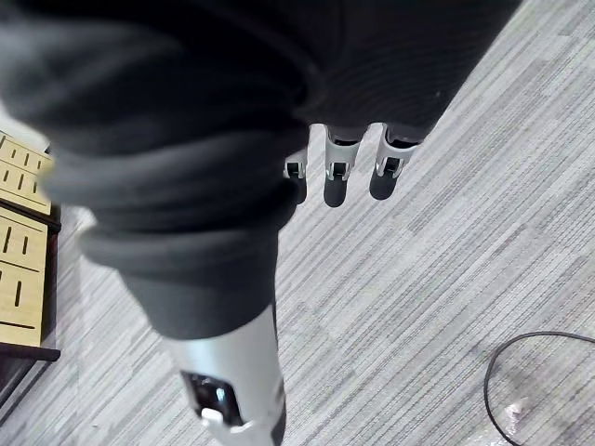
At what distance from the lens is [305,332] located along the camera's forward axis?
2.271 ft

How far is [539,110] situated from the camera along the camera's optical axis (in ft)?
2.006

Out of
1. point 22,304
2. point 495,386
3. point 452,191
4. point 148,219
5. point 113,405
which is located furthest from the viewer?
point 22,304

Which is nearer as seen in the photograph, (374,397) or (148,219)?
(148,219)

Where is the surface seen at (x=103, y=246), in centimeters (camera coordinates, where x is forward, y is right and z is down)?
(6.6, -4.4, 0.3)

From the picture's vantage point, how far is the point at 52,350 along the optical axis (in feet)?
4.316

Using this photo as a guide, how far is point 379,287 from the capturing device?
2.101ft

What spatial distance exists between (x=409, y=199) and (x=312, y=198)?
0.927ft

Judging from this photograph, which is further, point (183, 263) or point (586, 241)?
point (586, 241)

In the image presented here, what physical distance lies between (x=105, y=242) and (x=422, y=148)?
79.7cm

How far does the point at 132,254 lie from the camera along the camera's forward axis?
0.216ft

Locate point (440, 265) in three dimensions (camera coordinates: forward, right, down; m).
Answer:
(0.592, 0.317, 0.066)

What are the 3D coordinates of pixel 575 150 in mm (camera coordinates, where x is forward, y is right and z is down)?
(544, 565, -166)

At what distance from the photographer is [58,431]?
1065mm

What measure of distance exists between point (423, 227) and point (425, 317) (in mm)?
202

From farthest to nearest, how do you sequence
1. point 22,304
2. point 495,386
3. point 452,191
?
point 22,304 → point 452,191 → point 495,386

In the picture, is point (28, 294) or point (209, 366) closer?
point (209, 366)

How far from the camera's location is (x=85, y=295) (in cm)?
138.0

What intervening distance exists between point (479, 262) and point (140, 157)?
64.9 centimetres

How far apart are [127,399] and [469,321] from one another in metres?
1.039

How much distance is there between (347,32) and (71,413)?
1521 millimetres

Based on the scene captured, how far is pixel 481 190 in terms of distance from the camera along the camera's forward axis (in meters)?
0.609

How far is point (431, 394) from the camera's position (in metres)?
0.515
